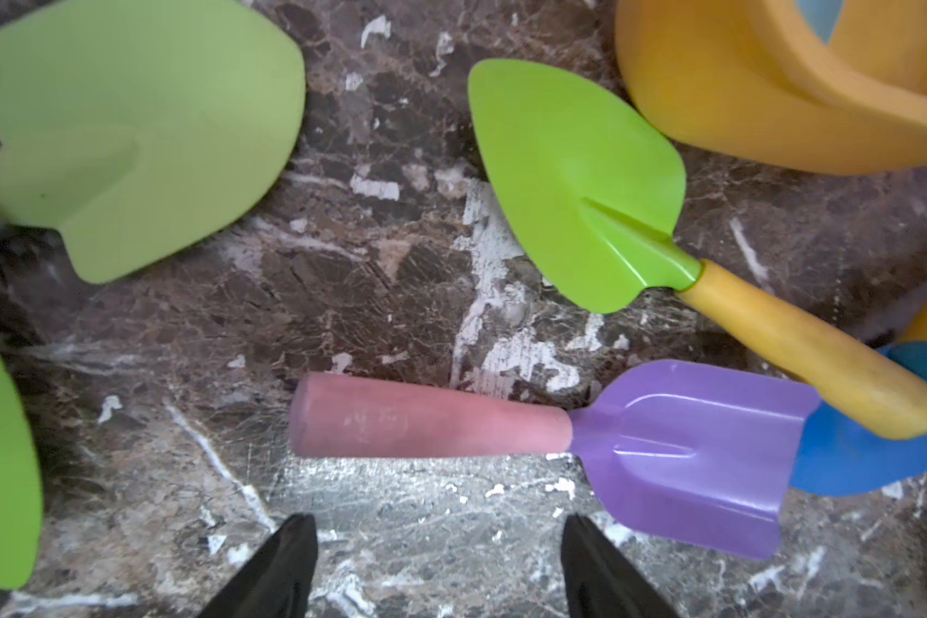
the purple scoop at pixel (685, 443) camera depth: 15 cm
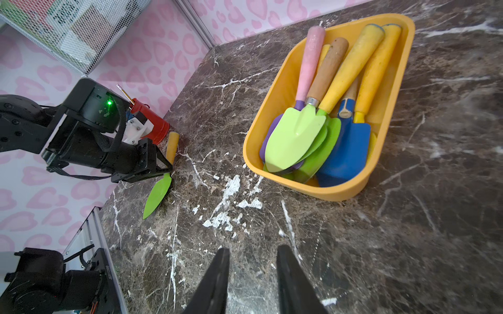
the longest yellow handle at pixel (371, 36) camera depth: 20 cm
